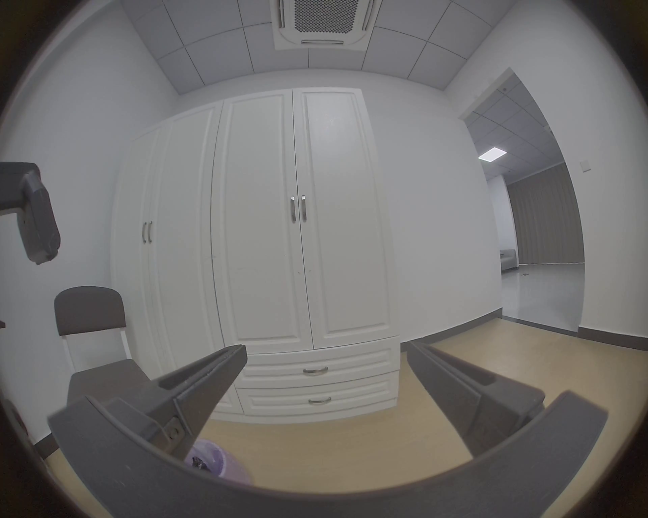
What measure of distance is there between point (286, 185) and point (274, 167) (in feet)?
0.360

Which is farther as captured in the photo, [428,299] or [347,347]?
[428,299]

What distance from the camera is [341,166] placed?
0.732 m

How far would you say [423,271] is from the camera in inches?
51.17

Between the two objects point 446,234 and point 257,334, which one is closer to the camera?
point 257,334

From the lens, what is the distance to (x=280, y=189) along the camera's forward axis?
2.333 feet

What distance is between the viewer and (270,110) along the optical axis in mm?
715

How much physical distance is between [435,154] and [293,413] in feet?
7.389

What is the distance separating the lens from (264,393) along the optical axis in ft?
2.226

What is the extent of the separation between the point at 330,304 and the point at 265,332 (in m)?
0.305

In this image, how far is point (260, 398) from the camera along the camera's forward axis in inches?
26.64

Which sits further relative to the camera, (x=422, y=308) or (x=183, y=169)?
(x=422, y=308)

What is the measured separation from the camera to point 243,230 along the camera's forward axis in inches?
27.37

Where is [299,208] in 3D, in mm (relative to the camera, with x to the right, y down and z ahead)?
(-100, -214, 715)

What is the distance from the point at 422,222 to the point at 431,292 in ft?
1.916

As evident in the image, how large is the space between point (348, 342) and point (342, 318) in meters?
0.115

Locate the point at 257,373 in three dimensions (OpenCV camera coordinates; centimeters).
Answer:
(-29.7, 51.6, 67.7)

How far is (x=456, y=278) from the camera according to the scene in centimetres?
132.9

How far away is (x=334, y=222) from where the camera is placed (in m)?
0.725

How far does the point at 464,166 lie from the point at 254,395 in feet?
8.277

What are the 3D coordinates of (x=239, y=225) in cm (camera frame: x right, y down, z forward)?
(-35.6, -14.6, 69.4)
